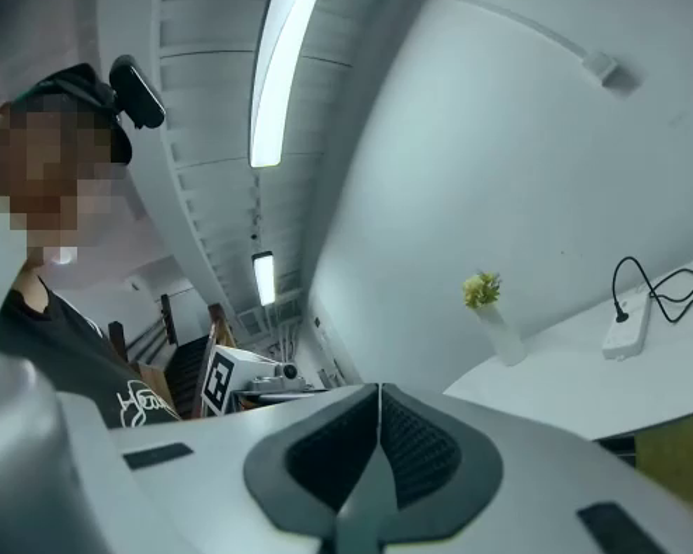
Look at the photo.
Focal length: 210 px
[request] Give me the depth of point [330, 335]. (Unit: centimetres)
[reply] 303.7 centimetres
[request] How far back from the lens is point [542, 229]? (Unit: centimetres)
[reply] 56.4 centimetres
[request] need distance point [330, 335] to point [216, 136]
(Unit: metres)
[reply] 2.647 metres
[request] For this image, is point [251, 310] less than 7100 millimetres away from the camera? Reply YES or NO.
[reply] YES
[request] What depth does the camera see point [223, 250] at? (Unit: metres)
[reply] 2.190 metres
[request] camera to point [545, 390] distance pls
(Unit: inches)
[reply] 13.3 inches
